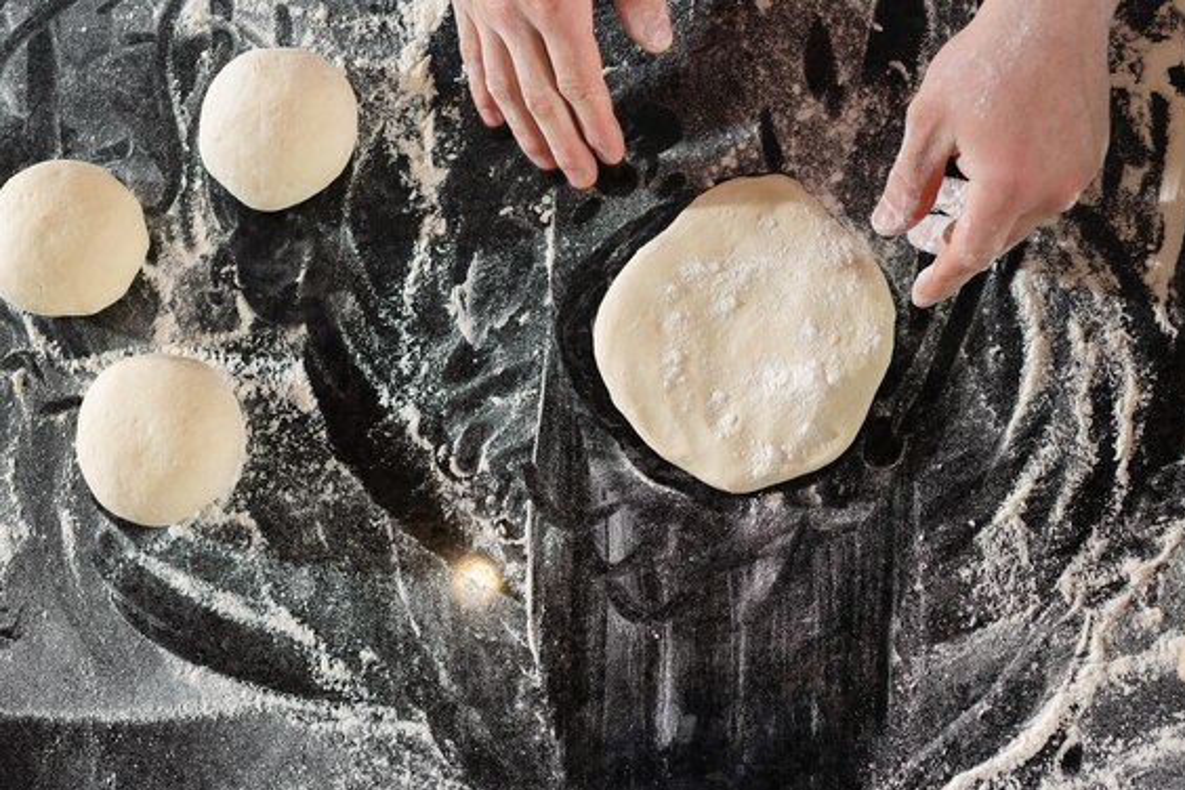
Edge to edge, the dough ball @ (746, 337) spans 139 millimetres.
The dough ball @ (746, 337) has a depth from the camera of 813 millimetres.
